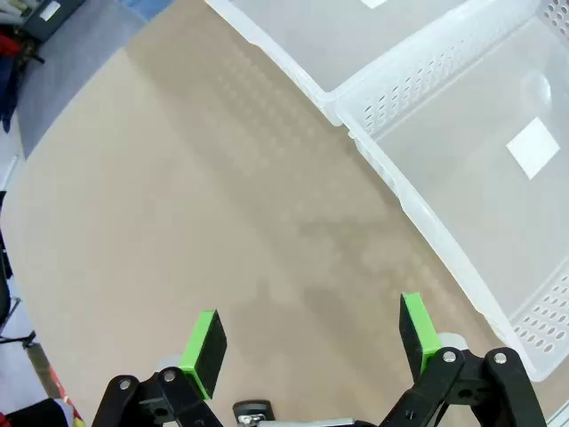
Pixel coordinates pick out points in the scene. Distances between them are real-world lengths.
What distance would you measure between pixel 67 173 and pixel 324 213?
29.5 cm

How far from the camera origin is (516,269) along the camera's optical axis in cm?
20.8

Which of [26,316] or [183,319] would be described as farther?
[26,316]

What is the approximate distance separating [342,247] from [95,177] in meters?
0.261

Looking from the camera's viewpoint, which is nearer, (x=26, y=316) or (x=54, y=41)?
(x=26, y=316)

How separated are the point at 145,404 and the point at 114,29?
7.036ft

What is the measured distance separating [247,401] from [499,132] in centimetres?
30.7

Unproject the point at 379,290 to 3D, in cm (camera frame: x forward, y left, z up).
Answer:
(23.3, -7.1, -5.4)

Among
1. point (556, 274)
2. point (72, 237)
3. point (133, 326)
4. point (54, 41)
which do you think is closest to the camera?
point (556, 274)

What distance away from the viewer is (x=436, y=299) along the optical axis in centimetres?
22.3

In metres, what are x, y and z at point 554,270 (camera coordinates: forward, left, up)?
(0.198, -0.222, -0.043)

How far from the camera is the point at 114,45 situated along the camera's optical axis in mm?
1516

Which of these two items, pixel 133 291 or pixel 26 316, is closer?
pixel 133 291

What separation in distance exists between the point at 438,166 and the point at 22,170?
19.56 inches

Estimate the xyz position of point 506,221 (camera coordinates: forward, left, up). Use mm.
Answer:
(214, -174, -2)

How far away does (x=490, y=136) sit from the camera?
222mm

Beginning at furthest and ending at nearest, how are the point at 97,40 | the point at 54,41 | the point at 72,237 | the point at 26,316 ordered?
the point at 54,41 → the point at 97,40 → the point at 26,316 → the point at 72,237

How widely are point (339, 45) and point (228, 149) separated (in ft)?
0.444

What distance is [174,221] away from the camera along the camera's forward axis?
0.274 meters

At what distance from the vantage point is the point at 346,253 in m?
0.241

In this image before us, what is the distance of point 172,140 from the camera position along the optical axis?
0.283 metres

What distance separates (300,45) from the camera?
265mm

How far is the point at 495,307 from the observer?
147 millimetres
